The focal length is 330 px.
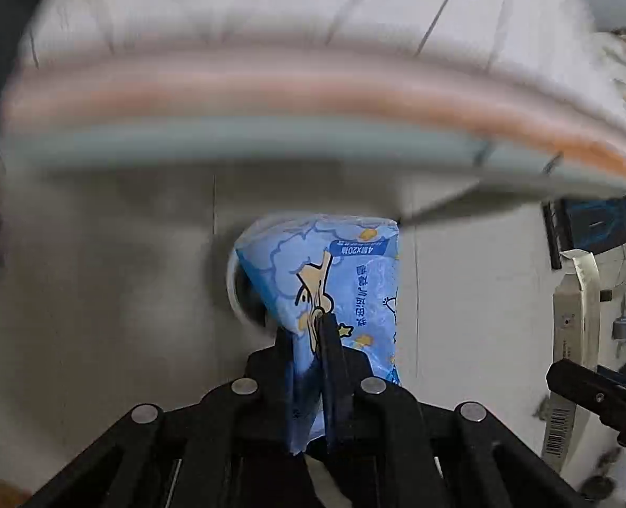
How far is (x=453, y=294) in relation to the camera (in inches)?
38.13

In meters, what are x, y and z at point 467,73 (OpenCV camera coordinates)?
(0.118, -0.134, 0.197)

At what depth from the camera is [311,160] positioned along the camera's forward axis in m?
0.20

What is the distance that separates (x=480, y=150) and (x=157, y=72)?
0.22 m

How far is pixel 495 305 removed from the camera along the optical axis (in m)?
1.01

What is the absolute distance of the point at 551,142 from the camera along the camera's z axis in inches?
8.33

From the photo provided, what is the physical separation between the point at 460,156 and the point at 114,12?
0.895ft

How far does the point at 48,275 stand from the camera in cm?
72.0

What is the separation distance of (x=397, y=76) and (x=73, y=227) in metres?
0.93

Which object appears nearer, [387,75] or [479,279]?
[387,75]

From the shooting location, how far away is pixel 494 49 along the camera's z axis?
206 millimetres

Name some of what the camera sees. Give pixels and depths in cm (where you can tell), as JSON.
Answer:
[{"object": "striped mattress-like slab", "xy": [302, 90], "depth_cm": 17.4}, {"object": "blue tissue packet wrapper", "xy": [329, 270]}, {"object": "barcoded white strip", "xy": [560, 412]}]

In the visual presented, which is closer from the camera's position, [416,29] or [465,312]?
[416,29]

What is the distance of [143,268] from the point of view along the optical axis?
78.6cm

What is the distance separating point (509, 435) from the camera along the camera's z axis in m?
0.06

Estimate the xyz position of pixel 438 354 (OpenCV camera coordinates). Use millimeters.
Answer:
(403, 324, 952)

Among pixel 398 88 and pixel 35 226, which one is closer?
pixel 398 88

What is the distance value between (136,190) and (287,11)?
77.3 centimetres
